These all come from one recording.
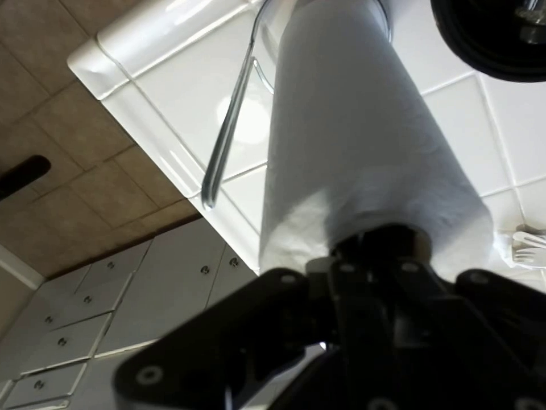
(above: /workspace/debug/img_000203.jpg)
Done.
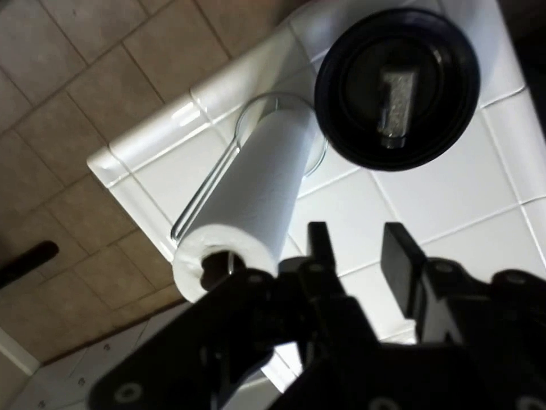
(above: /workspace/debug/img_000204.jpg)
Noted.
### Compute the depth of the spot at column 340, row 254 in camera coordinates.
approximately 25.2 in

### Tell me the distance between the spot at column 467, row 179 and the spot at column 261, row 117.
approximately 11.2 in

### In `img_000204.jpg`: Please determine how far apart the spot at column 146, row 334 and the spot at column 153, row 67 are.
approximately 45.9 in

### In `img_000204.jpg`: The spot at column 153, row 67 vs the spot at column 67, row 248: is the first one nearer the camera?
yes

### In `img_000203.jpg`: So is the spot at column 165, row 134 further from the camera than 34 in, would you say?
no

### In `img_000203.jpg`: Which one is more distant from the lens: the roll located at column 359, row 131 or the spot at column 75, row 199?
the spot at column 75, row 199

